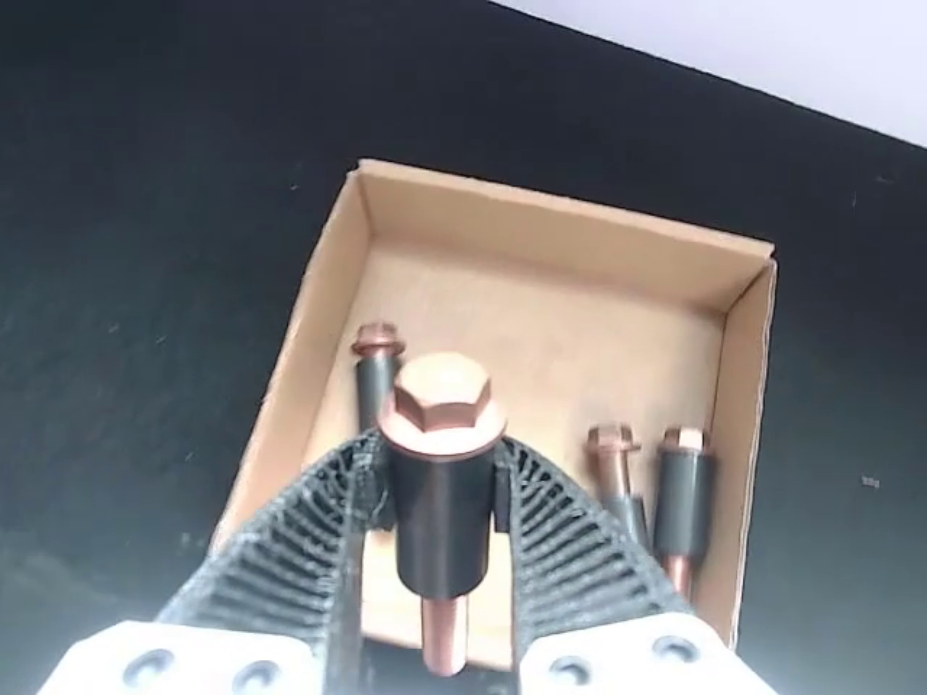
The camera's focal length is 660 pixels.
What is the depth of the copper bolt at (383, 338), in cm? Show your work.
Actual size ≈ 1.7 cm
Edges: (355, 340), (400, 338)
Size in pixels = sqrt((400 - 355)^2 + (340 - 338)^2) = 45 px
Distance = focal length * actual size / size in pixels = 660 * 1.7 / 45 = 24.9 cm
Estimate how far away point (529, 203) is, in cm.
23.7
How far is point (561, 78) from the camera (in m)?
0.314
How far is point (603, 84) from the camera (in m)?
0.312
